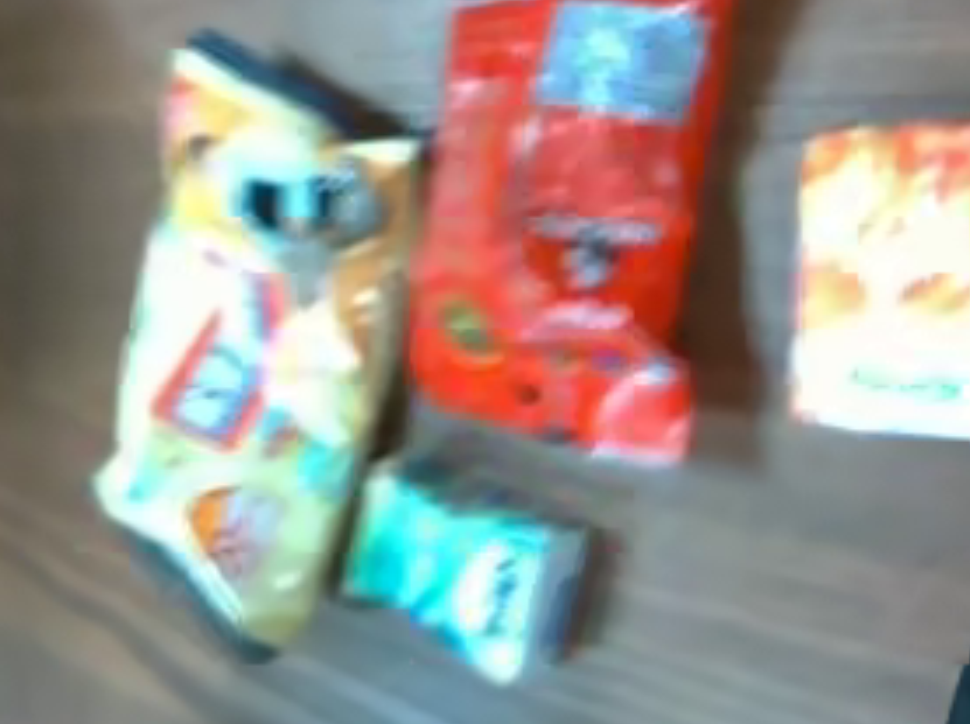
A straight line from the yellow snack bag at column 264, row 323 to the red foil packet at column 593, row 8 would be 18.2 centimeters long.
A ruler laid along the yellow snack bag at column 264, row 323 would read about 20.0 centimeters.
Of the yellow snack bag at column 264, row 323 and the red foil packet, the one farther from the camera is the yellow snack bag.
